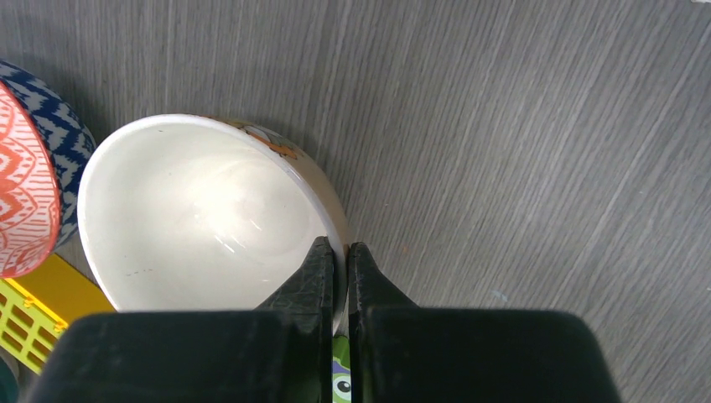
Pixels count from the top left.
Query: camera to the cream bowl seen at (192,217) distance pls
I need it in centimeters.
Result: 17.9
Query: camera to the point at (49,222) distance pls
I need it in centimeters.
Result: 21.2
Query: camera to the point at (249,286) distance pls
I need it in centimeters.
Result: 18.4
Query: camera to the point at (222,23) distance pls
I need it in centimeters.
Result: 17.6
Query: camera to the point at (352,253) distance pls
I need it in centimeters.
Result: 12.6
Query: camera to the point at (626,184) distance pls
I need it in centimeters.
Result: 15.6
